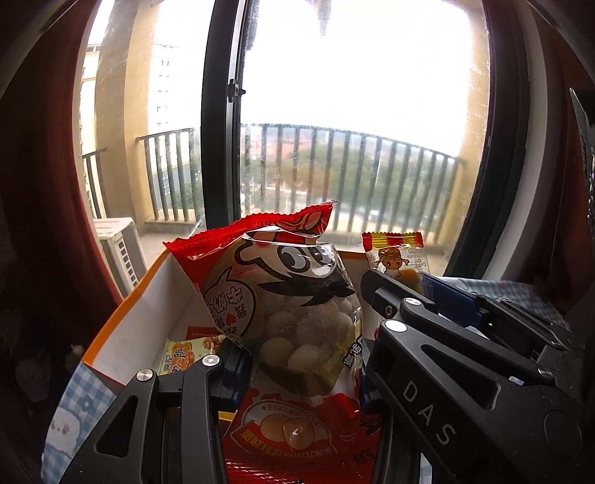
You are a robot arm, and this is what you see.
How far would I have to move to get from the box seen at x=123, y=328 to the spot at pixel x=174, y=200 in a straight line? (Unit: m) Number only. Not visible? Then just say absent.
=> 2.301
